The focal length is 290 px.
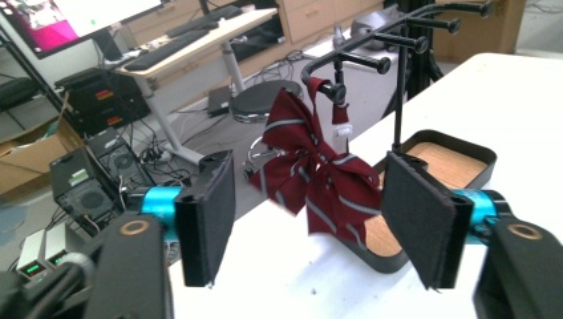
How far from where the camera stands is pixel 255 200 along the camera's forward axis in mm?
1426

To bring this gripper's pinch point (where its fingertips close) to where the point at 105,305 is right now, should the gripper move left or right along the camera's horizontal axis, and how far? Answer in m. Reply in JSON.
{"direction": "left", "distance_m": 0.038}

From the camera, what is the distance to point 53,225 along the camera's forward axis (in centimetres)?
150.7

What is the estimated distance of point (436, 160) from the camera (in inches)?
14.59

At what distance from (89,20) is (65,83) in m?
1.233

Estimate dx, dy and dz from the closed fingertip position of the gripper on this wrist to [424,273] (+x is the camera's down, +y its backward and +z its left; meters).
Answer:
(0.023, 0.036, -0.029)

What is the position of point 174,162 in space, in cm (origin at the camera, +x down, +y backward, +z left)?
(2.0, -181.0, 67.3)

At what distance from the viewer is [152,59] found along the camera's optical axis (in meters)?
1.213

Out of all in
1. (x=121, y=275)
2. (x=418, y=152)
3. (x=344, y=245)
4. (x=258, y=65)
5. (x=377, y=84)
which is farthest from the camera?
(x=258, y=65)

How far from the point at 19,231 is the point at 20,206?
0.325 m

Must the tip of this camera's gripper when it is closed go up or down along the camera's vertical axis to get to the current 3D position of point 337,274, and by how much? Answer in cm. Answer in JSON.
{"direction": "down", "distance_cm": 11.0}

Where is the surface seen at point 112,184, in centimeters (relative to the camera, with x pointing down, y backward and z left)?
(11.6, -135.6, 80.2)

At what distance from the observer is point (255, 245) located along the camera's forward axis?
0.350 m

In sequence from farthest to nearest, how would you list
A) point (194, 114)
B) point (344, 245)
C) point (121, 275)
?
point (194, 114) > point (344, 245) > point (121, 275)

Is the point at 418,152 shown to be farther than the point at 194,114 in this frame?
No

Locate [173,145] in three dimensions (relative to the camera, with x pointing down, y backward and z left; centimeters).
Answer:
(-8.6, -176.9, 66.6)

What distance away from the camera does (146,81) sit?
1.501 m

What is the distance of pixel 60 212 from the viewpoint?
5.542 feet

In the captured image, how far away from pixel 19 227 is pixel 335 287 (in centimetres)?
212.9

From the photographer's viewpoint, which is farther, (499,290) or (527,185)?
(527,185)

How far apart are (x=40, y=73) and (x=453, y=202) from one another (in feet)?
9.758

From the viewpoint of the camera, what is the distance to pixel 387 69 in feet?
0.710

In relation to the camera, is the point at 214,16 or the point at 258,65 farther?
the point at 258,65

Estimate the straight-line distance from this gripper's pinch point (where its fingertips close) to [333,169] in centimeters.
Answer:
12.5

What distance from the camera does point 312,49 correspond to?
2.856 metres

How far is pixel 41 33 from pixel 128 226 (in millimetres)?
1477

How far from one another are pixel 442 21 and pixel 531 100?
301mm
